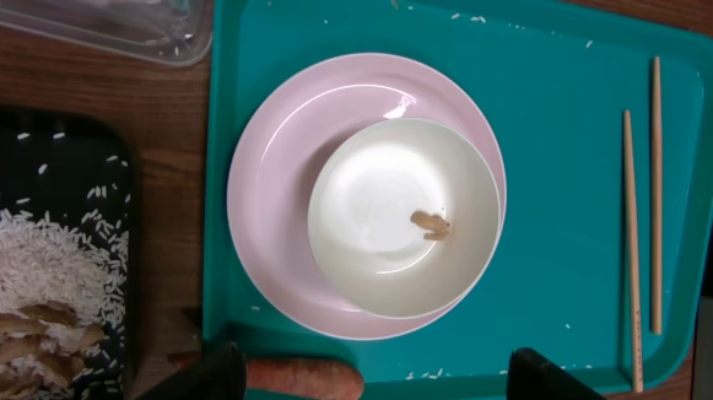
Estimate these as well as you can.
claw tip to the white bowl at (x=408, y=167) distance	8 inches.
